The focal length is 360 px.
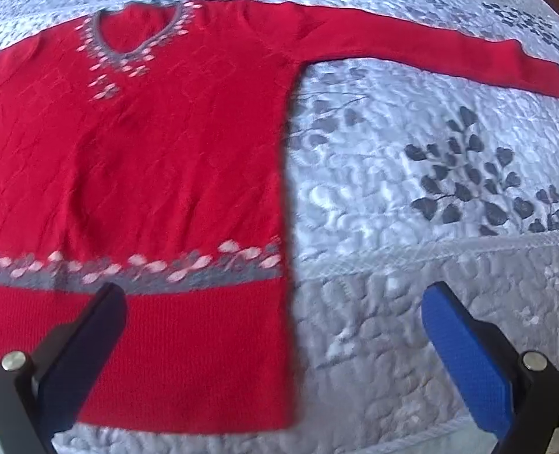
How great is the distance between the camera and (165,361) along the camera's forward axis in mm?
252

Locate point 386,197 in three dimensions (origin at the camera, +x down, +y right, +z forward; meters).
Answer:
(-0.026, 0.097, 0.317)

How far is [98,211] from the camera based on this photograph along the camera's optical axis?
1.002 ft

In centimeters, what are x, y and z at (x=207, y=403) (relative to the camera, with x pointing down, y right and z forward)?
(13.2, -5.3, 24.0)

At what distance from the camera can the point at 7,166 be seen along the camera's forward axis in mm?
324

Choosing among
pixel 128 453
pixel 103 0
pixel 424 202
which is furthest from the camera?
pixel 103 0

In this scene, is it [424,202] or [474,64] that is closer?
[424,202]

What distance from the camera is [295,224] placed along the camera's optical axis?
304mm

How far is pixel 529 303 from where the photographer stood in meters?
0.27

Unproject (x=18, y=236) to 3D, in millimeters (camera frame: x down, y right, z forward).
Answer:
(16, -254, 283)

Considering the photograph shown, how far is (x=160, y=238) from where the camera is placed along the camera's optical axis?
29.7cm

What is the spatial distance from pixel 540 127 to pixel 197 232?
42.9 cm

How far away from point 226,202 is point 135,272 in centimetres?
10.0

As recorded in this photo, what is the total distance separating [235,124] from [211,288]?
175mm

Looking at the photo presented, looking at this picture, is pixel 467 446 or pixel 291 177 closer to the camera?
pixel 467 446

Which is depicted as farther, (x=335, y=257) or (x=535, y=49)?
(x=535, y=49)

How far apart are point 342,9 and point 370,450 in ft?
1.81

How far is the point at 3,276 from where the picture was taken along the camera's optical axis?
0.863 feet

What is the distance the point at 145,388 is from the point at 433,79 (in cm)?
45.1

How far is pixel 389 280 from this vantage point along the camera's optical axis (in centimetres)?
28.1

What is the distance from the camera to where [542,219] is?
30.7 centimetres

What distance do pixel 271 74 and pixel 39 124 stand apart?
0.30m

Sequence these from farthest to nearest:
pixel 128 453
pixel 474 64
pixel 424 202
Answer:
pixel 474 64
pixel 424 202
pixel 128 453
